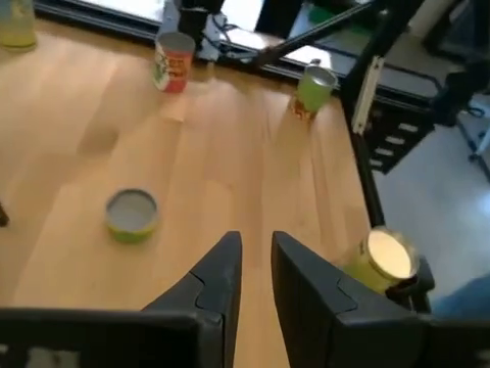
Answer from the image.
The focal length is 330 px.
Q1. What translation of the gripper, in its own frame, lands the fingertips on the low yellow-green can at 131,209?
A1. 5.0 in left, then 4.4 in down, then 11.3 in forward.

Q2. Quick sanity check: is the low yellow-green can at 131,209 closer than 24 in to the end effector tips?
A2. Yes.

